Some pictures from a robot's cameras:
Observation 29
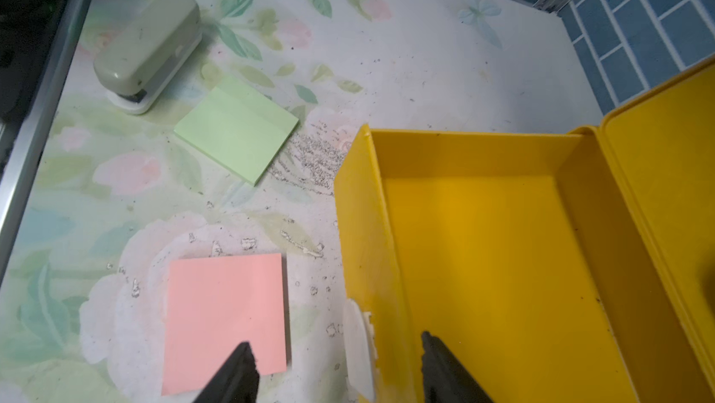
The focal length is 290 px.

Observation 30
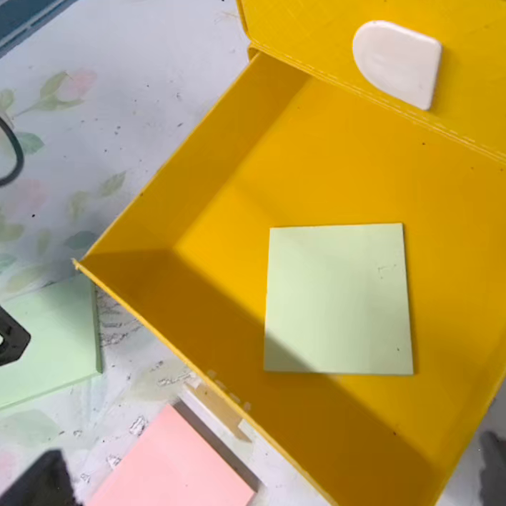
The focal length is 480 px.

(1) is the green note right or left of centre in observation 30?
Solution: right
